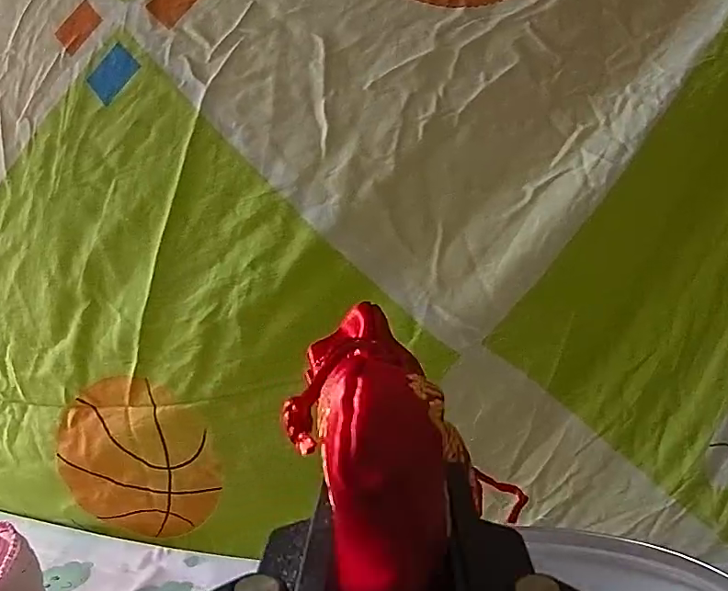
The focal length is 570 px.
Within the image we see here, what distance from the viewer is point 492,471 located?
382mm

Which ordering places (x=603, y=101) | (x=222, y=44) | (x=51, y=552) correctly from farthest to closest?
(x=51, y=552)
(x=222, y=44)
(x=603, y=101)

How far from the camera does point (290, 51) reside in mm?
357

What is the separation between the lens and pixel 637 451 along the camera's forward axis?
363 mm

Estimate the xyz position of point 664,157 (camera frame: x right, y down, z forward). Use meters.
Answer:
(0.199, -0.095, 0.332)

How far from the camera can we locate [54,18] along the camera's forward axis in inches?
15.12

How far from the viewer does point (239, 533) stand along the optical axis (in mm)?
410

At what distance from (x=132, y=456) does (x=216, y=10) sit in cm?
33.7

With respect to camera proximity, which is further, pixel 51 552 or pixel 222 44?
pixel 51 552

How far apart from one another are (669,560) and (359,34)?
383mm

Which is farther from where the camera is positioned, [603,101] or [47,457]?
[47,457]

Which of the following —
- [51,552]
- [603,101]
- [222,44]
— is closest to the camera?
[603,101]

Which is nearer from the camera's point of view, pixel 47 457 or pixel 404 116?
pixel 404 116

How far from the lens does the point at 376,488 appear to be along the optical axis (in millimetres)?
82

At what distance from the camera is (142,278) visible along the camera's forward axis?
377 millimetres

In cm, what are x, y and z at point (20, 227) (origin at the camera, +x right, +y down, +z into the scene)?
(-27.5, -5.9, 39.1)

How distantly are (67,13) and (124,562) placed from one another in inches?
18.01

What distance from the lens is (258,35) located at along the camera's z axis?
1.179 feet

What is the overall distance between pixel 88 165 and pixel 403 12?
0.823ft

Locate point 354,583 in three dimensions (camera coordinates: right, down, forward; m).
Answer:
(-0.002, 0.046, 0.082)

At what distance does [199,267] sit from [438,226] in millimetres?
161

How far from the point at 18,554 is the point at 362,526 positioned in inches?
11.29

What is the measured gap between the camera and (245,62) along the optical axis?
0.36 metres
